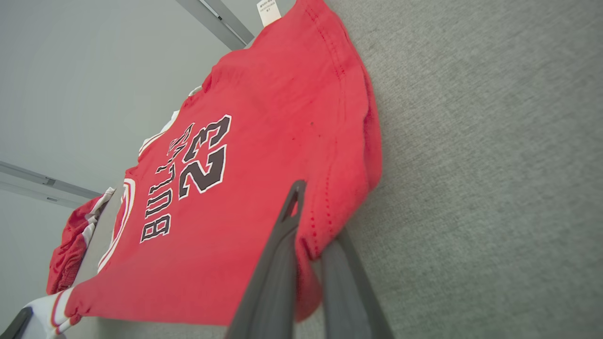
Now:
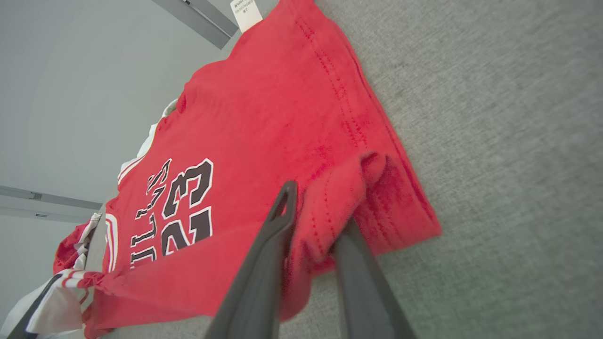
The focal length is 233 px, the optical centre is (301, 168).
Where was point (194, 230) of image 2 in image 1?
[210, 164]
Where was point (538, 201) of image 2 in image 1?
[448, 89]
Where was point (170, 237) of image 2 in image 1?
[188, 174]
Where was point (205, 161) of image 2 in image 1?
[225, 116]
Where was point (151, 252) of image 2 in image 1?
[168, 193]
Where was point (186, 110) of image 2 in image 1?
[210, 89]
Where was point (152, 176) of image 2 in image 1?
[175, 139]
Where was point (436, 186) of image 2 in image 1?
[389, 94]
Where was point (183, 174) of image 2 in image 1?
[205, 128]
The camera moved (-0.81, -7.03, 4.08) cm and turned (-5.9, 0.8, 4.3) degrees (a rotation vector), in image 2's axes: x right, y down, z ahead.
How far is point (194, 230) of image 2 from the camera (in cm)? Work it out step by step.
Match in image 1: (210, 164)
Lens distortion: small
With the camera's turn undone = (210, 164) rotated by (5.9, -0.8, -4.3) degrees = (205, 147)
Parallax in y = 147 − 230 = -83 px
Pixels from centre = 147 − 168 = -21 px
Depth = (focal length × move down − pixels from centre × move ahead) / parallax = (233 × (-7.03) − (-21) × 4.08) / (-83) = (-1637.99 − (-85.68)) / (-83) = -1552.31 / (-83) = 18.7 cm
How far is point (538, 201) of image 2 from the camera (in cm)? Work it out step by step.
Match in image 1: (448, 89)
Lens distortion: too large to triangulate
Depth ≈ 7.5 cm
